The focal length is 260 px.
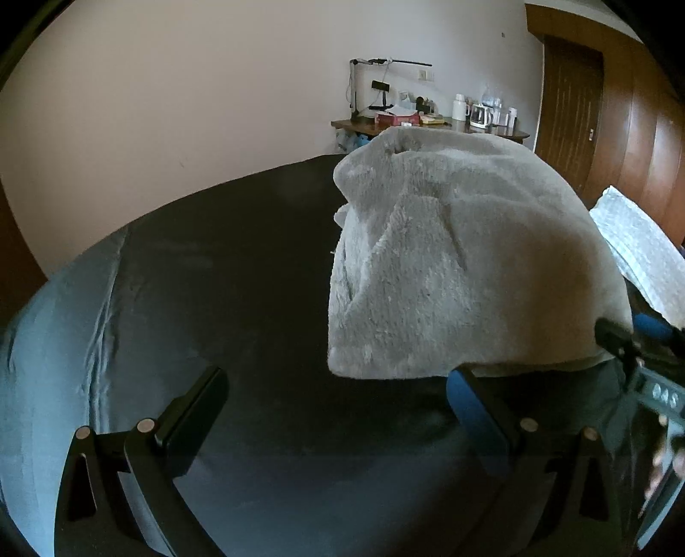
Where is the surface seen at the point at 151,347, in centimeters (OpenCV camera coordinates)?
(-18.9, 5.2, 20.9)

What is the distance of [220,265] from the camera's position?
0.283m

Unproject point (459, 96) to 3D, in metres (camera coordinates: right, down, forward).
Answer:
(0.932, -1.571, 1.482)

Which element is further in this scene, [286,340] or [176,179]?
[176,179]

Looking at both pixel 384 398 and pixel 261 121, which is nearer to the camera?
pixel 384 398

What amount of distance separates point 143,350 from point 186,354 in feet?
0.191

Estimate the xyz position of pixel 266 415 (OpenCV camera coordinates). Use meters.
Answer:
(-0.054, 0.086, 0.170)

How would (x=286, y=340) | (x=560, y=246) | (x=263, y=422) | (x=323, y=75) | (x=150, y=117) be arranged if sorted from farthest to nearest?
(x=323, y=75)
(x=150, y=117)
(x=286, y=340)
(x=263, y=422)
(x=560, y=246)

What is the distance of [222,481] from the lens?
0.452 feet

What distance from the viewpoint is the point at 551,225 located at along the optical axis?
0.424ft

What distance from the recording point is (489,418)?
6.9 cm

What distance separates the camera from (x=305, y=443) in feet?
0.509

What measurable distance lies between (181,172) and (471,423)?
1538 millimetres

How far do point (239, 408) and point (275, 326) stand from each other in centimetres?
7.8

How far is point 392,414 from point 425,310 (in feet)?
0.270

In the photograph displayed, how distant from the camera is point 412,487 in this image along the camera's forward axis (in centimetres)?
12.8

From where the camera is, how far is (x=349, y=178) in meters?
0.192

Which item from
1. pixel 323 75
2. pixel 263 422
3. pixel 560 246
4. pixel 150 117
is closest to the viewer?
pixel 560 246

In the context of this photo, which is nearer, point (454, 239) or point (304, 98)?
point (454, 239)

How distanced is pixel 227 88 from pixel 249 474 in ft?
4.904

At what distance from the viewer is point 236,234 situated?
31.6 centimetres

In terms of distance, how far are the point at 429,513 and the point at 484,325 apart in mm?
121

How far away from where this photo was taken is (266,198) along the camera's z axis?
361 millimetres
